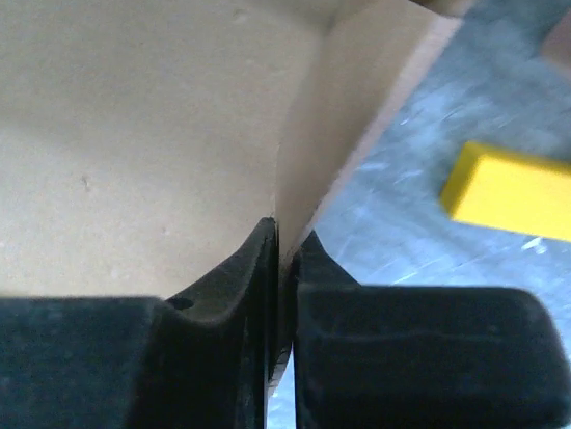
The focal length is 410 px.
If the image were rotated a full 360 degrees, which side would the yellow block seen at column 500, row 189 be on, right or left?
Right.
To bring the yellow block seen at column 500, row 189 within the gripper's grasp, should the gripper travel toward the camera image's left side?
No.
